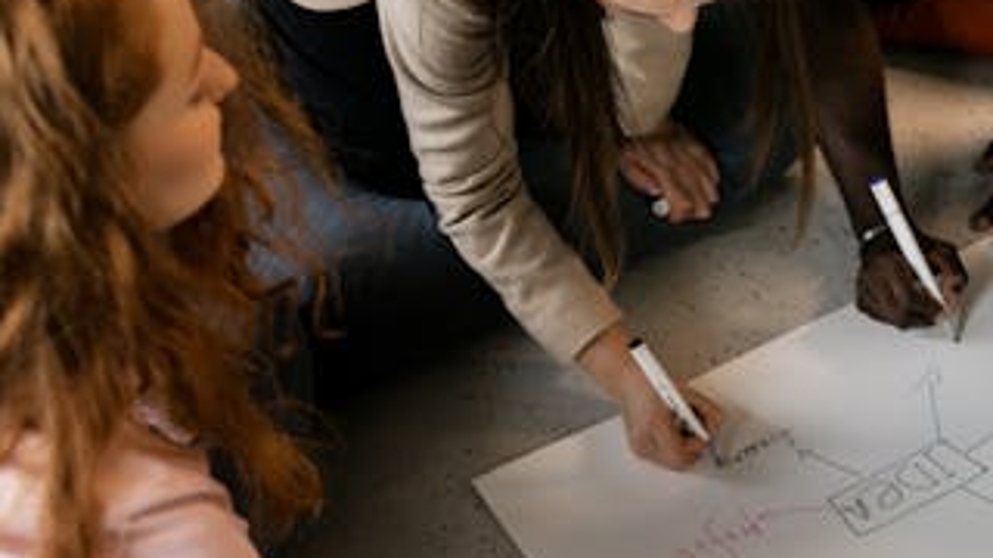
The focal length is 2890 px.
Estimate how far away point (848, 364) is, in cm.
248.3
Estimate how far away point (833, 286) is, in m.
2.57
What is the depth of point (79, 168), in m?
1.72
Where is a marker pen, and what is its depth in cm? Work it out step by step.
Position in the image: (913, 249)
Opposite edges: (873, 178), (960, 336)
Apparent size = sqrt((960 - 873)**2 + (336 - 178)**2) = 180 px
True size ~ 15.3 cm
Distance from the camera = focal length * true size / apparent size = 2890 * 15.3 / 180 = 245.7 cm
